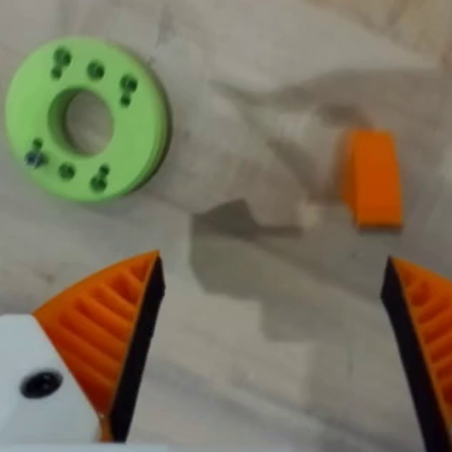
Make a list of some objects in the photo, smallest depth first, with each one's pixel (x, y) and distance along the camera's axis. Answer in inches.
- orange block: [371, 178]; 9.3 in
- green plastic ring: [37, 98]; 11.2 in

